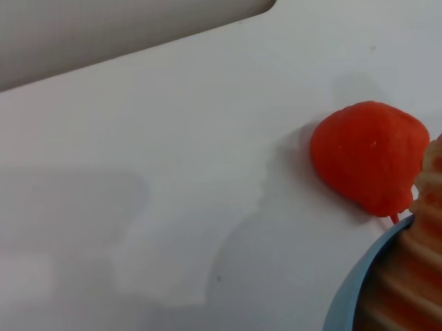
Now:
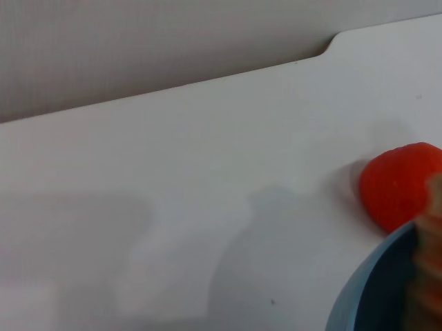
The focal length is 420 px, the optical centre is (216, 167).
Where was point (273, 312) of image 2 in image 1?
[222, 288]
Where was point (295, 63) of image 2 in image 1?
[241, 23]
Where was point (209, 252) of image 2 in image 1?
[153, 234]
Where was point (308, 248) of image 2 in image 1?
[257, 219]
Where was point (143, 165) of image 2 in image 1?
[77, 149]
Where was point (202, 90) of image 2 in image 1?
[139, 61]
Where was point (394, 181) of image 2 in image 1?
[341, 143]
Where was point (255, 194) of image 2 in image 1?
[200, 168]
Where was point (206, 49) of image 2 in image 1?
[139, 15]
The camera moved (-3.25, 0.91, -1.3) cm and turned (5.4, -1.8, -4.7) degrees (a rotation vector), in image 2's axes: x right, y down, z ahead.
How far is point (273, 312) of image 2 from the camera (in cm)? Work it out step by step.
In image 1: (222, 288)
Lens distortion: small
Without the rotation = (222, 288) rotated by (-5.4, 1.8, 4.7) degrees = (224, 333)
Shift in x = 224 - 273 = -49 px
Pixels from centre = 224 - 216 = 8 px
Depth = (focal length * move right - pixels from centre * move ahead) / shift = (420 * (-3.25) - 8 * (-1.3)) / (-49) = (-1365 - (-10.4)) / (-49) = -1354.6 / (-49) = 27.6 cm
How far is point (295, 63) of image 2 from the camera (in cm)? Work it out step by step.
In image 1: (241, 23)
Lens distortion: small
Without the rotation = (241, 23) rotated by (-5.4, 1.8, 4.7) degrees = (263, 69)
Shift in x = 263 - 295 = -32 px
Pixels from centre = 263 - 216 = 47 px
Depth = (focal length * move right - pixels from centre * move ahead) / shift = (420 * (-3.25) - 47 * (-1.3)) / (-32) = (-1365 - (-61.1)) / (-32) = -1303.9 / (-32) = 40.7 cm
